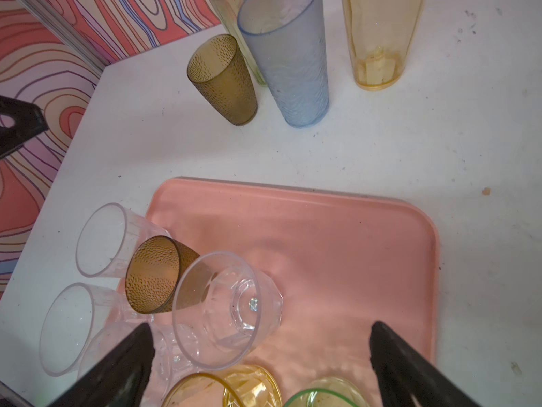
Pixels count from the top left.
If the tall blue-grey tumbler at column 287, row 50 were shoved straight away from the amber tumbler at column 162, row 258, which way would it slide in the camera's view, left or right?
right
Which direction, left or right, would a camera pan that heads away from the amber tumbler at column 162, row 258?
right
